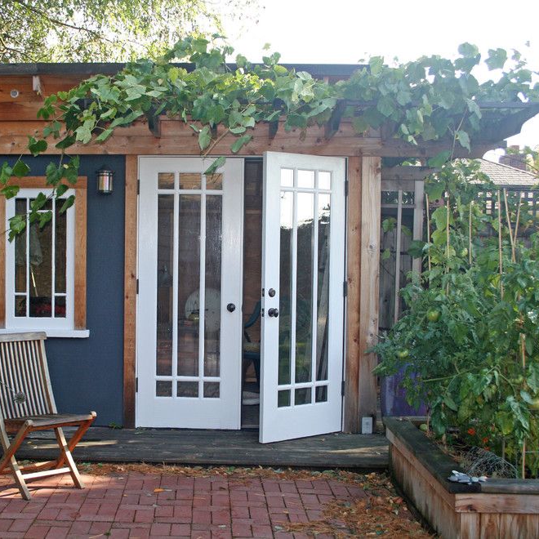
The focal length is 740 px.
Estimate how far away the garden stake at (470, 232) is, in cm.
444.9
